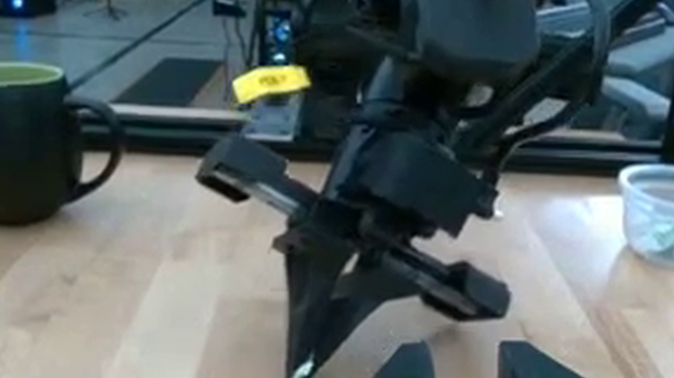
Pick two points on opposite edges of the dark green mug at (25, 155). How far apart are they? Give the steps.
True size ≈ 11.8 cm
Endpoints: (25, 64), (25, 221)
Size in pixels = 221 - 64 = 157 px
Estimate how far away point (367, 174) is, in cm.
37.4
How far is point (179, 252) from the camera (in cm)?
53.4
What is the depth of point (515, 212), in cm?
65.5
